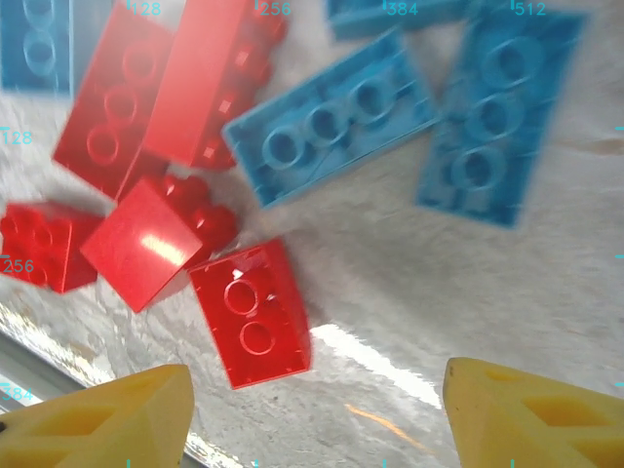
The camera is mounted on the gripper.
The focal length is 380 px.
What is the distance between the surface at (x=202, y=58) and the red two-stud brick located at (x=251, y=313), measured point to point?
87 mm
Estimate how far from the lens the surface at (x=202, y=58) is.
119 mm
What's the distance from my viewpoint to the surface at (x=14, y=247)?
154 mm
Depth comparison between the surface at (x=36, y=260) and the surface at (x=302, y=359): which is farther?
The surface at (x=36, y=260)
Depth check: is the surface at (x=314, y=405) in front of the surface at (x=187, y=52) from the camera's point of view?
No
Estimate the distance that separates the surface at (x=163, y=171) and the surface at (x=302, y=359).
91 mm
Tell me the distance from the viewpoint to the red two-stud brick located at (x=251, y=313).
137 mm
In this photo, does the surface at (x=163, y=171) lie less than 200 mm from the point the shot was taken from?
Yes
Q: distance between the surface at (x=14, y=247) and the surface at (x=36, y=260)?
10 mm
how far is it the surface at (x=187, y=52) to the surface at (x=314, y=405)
142 mm
